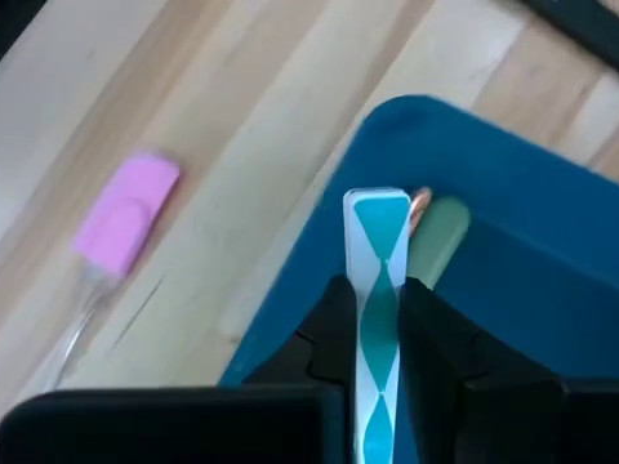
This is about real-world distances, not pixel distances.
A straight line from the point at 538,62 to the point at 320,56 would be 10.5cm long.
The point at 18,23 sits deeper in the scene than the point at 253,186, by 3.5cm.
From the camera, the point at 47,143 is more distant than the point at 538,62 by 3.6cm.
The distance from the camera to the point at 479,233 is 18.1cm.
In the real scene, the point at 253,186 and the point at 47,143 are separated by 11.3cm, point to point.
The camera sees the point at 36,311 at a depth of 21.2cm.
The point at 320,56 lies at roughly 20.8cm from the camera.
